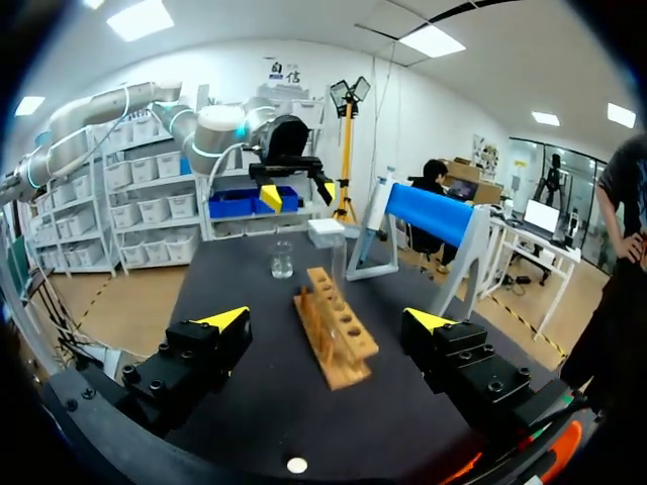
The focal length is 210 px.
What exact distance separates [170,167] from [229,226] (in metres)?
0.922

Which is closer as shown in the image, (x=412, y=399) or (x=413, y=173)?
(x=412, y=399)

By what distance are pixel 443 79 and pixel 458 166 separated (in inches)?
60.39

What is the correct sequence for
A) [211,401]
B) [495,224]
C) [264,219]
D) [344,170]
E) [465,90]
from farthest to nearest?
[465,90] → [264,219] → [344,170] → [495,224] → [211,401]

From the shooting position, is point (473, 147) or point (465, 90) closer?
point (465, 90)

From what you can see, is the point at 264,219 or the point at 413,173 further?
the point at 413,173

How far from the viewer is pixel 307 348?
34.8cm

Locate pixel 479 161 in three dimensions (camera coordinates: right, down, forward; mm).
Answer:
(3153, -1552, 3412)

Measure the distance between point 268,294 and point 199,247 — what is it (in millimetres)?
422

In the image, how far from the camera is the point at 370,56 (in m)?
2.101

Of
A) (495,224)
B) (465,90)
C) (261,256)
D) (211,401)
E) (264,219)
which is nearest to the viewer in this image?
(211,401)

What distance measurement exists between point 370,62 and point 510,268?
10.946 feet

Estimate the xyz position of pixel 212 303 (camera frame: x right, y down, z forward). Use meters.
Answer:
(-0.273, 0.161, 0.437)

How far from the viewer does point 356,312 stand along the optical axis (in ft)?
1.455

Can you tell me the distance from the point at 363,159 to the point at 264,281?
241.8cm

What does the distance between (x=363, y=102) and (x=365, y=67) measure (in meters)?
0.561

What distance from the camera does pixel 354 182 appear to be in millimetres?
2668

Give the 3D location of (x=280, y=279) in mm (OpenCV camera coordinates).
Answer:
(-127, 117, 558)

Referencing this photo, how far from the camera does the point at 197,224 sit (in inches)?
77.91

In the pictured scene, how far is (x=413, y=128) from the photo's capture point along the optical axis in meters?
2.716

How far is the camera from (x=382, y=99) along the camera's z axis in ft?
7.865

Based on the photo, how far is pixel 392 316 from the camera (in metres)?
0.427

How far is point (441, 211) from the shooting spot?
1.054ft
